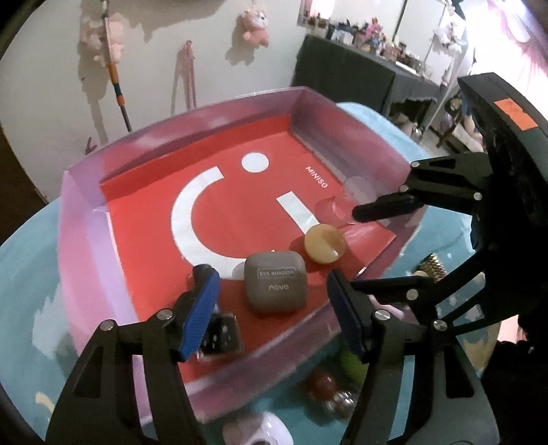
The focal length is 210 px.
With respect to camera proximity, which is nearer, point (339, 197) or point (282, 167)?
point (339, 197)

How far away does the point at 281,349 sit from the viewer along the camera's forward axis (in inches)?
5.24

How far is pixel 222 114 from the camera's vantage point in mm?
214

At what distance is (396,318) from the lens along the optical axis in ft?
0.220

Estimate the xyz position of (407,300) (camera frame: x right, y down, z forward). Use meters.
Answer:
(0.082, 0.050, 0.103)

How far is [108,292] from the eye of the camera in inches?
5.23

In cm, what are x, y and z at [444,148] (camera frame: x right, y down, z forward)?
(236.2, -97.0, 206.9)

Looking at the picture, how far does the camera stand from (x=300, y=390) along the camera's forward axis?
0.407 feet

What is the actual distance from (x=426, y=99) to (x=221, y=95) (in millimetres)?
1652

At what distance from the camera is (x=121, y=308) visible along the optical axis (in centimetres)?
13.1

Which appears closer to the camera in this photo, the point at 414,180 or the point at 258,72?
the point at 414,180

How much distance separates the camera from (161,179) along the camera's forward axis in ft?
0.700

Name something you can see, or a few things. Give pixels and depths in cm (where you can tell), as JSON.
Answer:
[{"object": "grey-brown eye shadow case", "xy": [274, 285], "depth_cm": 15.1}, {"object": "tan round disc", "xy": [324, 244], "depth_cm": 18.0}, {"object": "pink tray", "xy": [85, 239]}, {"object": "teal cloth", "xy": [27, 274]}]

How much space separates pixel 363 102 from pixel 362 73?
175mm

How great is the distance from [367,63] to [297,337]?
1.234 m

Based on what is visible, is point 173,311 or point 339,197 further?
point 339,197

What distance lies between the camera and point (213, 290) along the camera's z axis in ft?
0.345

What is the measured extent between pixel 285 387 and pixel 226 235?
0.470 feet
